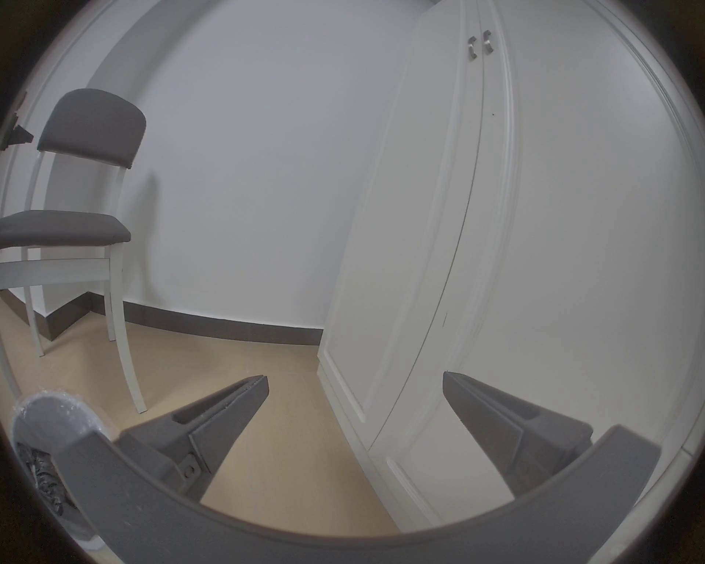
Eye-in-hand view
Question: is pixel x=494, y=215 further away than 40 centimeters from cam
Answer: no

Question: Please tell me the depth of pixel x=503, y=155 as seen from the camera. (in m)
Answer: 0.193

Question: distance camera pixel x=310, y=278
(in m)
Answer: 0.798

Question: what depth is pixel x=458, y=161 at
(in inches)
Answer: 10.5

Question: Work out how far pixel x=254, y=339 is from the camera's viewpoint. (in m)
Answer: 0.755

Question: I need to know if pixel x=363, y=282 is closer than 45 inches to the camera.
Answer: yes

